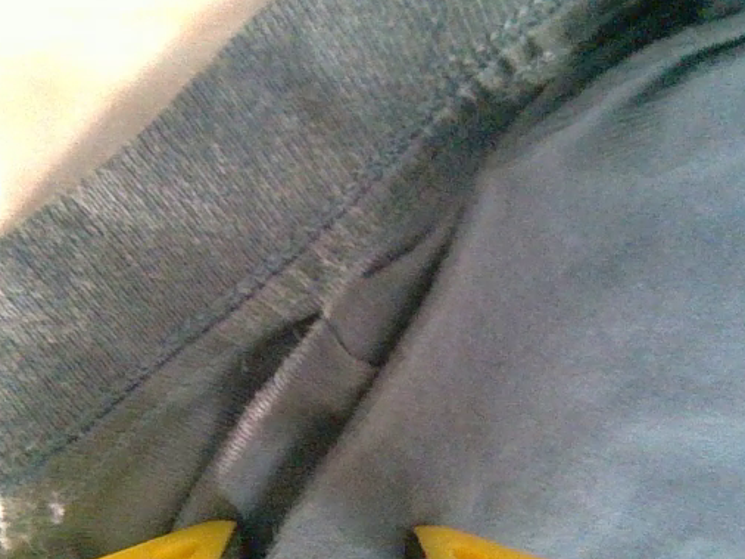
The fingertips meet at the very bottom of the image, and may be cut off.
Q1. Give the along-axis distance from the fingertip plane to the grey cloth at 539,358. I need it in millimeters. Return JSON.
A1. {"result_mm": 14}

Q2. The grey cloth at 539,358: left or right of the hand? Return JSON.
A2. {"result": "right"}

